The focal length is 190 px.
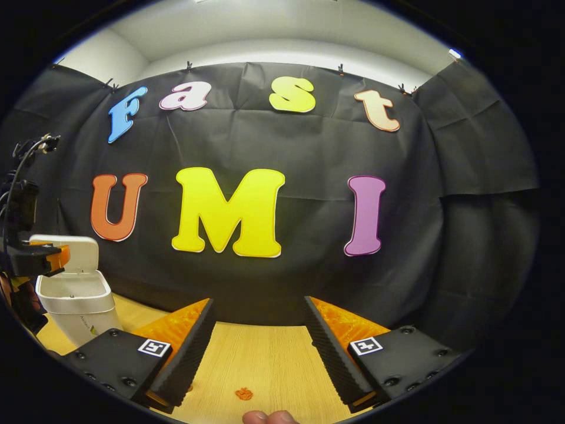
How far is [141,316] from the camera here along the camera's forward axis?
1.480 feet

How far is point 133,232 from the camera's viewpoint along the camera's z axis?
0.49 m

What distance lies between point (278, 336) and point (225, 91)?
3.592 ft

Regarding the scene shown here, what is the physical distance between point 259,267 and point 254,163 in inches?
14.24

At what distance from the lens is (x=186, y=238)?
509 millimetres

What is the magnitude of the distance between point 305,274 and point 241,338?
34.7 centimetres

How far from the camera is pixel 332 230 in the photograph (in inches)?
21.99

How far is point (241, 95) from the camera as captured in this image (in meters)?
0.60

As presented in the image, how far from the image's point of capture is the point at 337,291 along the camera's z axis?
1.889 feet

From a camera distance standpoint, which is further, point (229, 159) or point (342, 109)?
point (342, 109)

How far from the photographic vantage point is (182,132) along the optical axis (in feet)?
1.79

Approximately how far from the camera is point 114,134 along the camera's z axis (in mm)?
496

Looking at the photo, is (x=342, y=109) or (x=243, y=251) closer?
(x=243, y=251)

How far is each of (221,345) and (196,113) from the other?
0.93 m

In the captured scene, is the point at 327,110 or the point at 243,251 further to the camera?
the point at 327,110

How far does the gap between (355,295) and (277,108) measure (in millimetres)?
823

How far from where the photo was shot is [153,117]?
520mm

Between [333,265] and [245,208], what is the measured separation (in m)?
0.34

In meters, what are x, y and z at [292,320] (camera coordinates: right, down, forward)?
(0.051, 0.451, 0.589)

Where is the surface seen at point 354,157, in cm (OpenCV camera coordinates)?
(25.7, -21.5, 60.1)

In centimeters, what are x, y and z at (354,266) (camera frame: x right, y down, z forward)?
(24.5, 20.1, 56.9)
